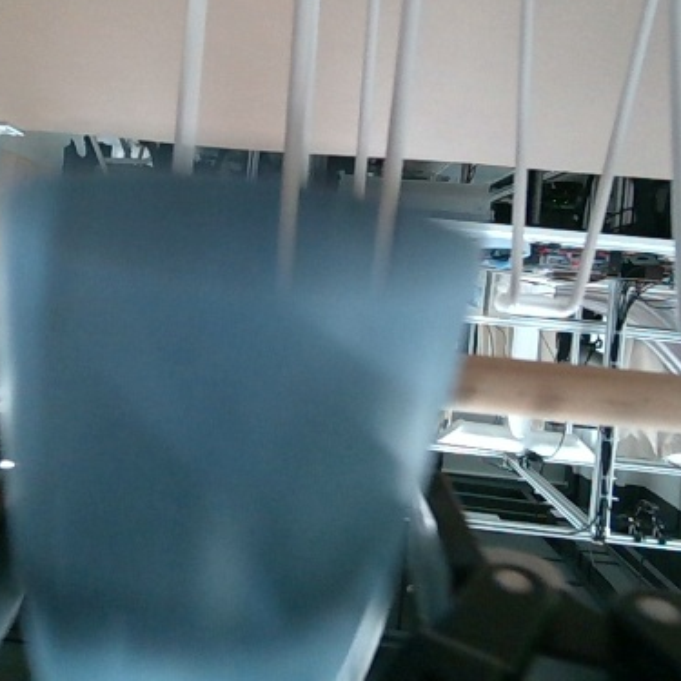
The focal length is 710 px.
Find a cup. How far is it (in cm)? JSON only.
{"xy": [229, 429], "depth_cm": 9.9}
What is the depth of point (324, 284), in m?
0.094
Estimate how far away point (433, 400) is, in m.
0.104
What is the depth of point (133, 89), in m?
0.625
